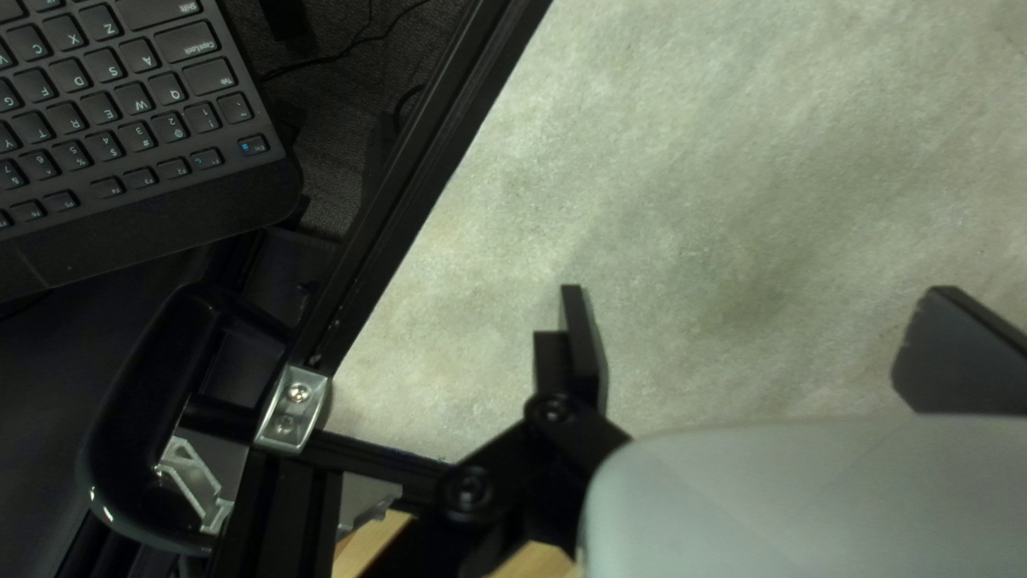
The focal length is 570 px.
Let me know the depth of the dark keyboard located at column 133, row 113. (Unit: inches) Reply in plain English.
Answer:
The estimated depth of the dark keyboard located at column 133, row 113 from the camera is 12.4 in.
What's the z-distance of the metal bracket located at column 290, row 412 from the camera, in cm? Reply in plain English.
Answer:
The camera is separated from the metal bracket located at column 290, row 412 by 23.9 cm.
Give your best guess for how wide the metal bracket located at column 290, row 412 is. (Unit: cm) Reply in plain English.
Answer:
Measured across, the metal bracket located at column 290, row 412 comes to 2.0 cm.
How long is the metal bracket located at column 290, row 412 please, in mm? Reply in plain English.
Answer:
The longest measurement of the metal bracket located at column 290, row 412 is around 35 mm.
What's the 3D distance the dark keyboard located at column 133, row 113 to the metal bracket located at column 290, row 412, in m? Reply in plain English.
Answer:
The 3D distance between the dark keyboard located at column 133, row 113 and the metal bracket located at column 290, row 412 comes to 0.205 m.
